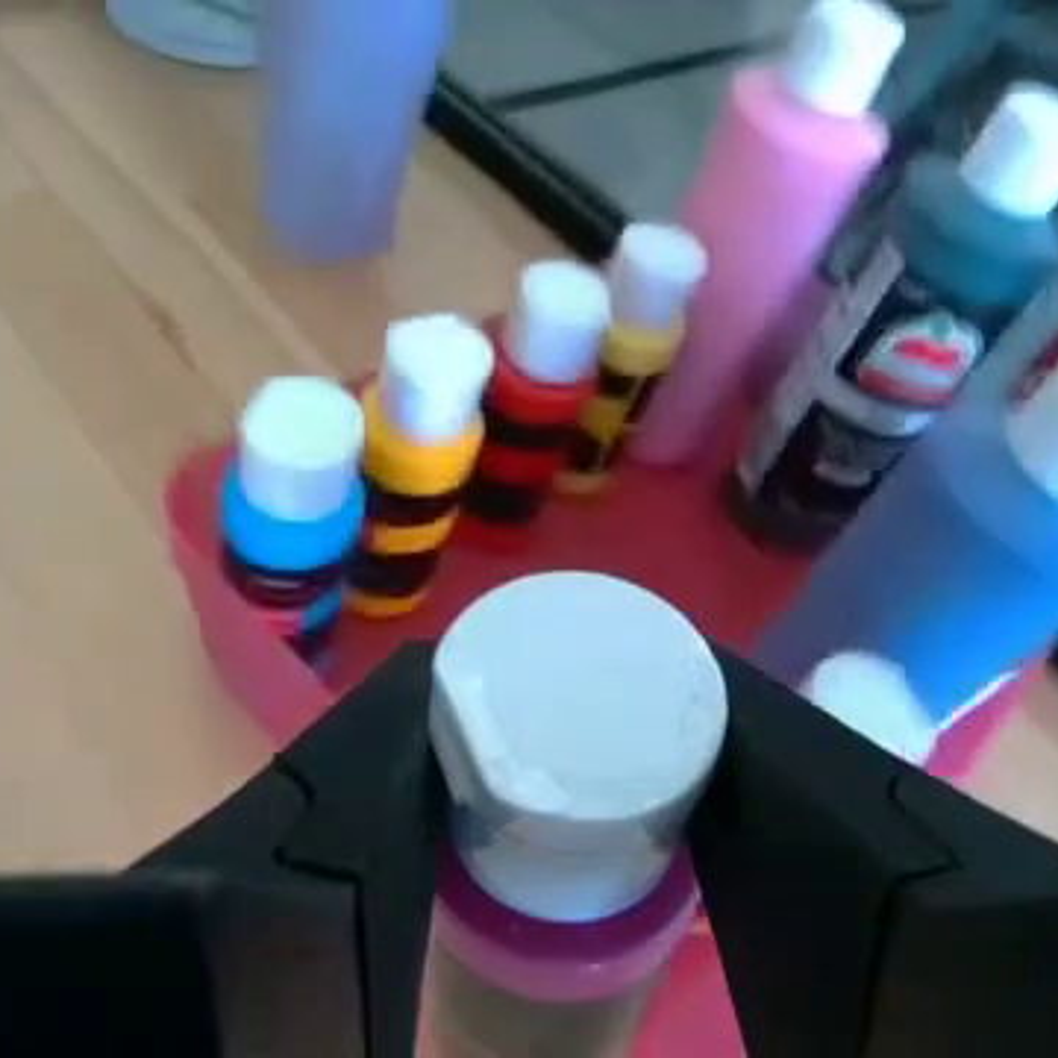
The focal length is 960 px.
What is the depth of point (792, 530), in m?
0.346
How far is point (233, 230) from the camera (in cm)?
40.5
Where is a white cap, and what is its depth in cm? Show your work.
Location: (577, 695)
Edges: (493, 893), (628, 586)
Size in the image = sqrt((628 - 493)^2 + (893 - 586)^2) = 335 px
True size ≈ 3.2 cm
Depth = focal length * true size / size in the image = 960 * 3.2 / 335 = 9.2 cm
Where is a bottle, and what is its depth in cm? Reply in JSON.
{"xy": [797, 142], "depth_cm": 26.9}
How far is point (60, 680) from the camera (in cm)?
26.7
